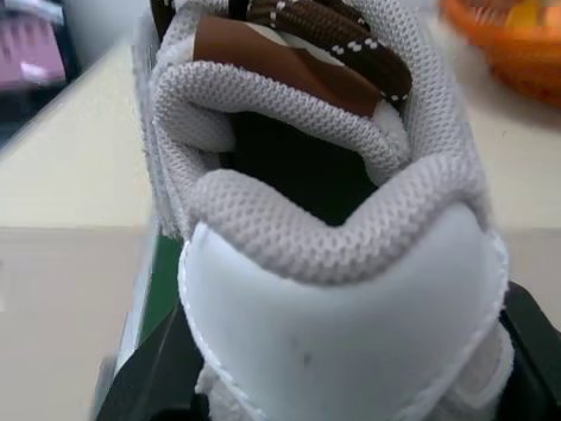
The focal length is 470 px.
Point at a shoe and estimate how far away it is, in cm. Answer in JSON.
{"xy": [342, 277], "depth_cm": 5.4}
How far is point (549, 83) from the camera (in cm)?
33.4
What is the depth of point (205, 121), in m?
0.065
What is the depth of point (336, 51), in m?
0.063
